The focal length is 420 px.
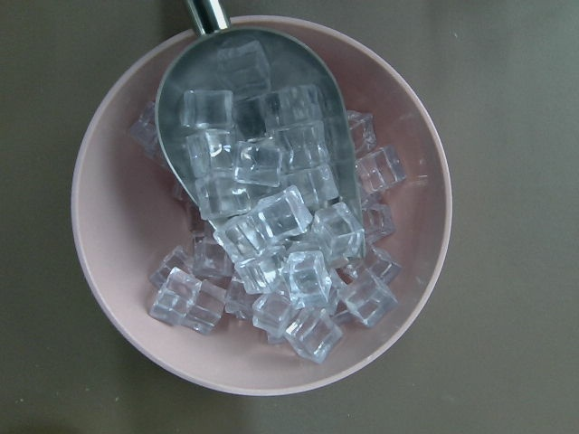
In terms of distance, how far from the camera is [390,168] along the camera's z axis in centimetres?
26.4

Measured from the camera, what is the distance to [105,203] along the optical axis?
0.781ft

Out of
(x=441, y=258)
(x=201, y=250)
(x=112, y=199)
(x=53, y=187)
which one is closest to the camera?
(x=441, y=258)

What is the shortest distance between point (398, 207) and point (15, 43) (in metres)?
0.305

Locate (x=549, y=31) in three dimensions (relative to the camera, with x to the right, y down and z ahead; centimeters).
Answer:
(19.6, -14.0, 31.5)

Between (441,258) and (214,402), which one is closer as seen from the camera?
(441,258)

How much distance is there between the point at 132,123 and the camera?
0.245 metres

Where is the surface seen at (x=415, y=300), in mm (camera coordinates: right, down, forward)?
(68, 46, 227)

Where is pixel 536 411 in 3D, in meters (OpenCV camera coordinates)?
(0.191, 0.153, 0.324)

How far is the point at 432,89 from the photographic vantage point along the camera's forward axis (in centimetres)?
31.6

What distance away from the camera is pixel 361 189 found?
0.269 meters

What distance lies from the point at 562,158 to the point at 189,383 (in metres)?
0.333

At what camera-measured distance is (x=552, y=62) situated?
0.315m

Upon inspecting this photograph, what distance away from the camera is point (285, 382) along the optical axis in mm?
229

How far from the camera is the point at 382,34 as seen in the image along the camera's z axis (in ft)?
1.031

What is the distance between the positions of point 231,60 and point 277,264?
113mm

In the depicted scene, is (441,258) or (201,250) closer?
(441,258)

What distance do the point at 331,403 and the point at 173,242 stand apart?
0.565 ft

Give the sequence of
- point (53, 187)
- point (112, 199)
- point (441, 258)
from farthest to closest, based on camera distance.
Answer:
point (53, 187), point (112, 199), point (441, 258)

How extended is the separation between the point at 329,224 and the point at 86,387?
23.7 cm

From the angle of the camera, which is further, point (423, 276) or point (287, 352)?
point (287, 352)

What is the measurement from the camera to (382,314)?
0.797ft

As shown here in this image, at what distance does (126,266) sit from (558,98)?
1.086ft
